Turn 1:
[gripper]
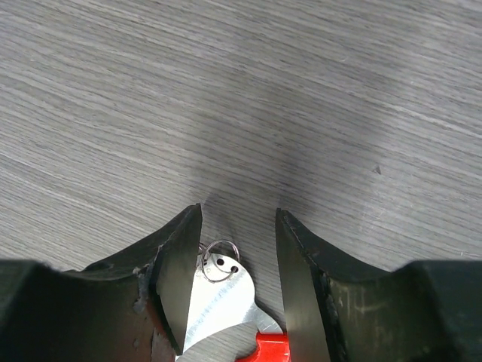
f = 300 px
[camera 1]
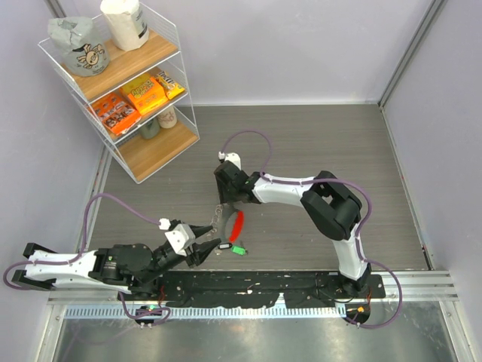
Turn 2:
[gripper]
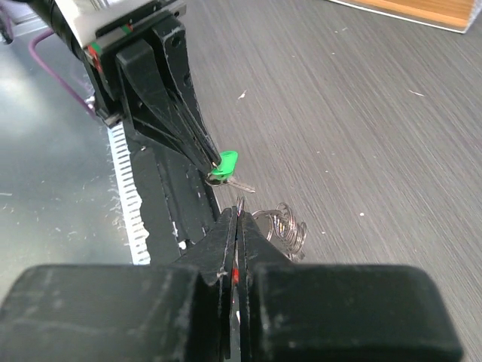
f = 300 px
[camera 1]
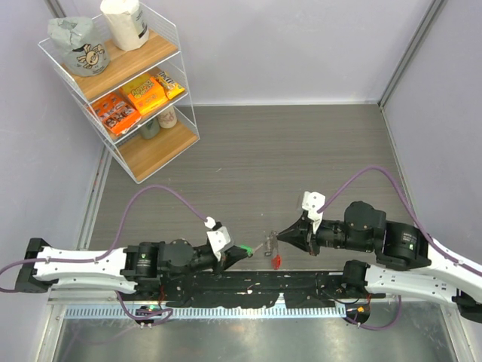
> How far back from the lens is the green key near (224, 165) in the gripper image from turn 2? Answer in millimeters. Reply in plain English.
Around 276 mm.
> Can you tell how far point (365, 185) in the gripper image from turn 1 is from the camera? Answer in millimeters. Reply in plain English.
It's 142 mm away.
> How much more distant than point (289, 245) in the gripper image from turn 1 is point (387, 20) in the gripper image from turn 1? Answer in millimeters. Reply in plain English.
My estimate is 24 mm.
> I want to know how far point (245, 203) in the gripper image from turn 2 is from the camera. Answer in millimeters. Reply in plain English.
It's roughly 433 mm from the lens.
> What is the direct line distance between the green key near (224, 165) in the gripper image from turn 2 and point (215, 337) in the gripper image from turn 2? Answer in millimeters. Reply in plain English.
I get 219 mm.
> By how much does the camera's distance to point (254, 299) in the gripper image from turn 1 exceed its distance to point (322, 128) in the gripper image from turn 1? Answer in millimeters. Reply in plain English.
Around 23 mm deeper.
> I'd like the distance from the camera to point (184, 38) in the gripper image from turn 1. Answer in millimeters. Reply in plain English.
142 mm from the camera.
